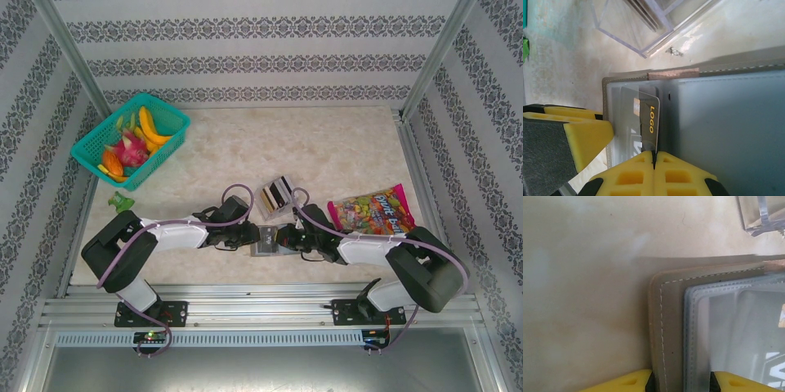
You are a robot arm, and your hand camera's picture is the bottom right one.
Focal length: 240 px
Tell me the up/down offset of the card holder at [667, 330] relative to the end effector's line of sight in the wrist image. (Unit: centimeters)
up: 2.6

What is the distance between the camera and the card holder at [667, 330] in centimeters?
8.2

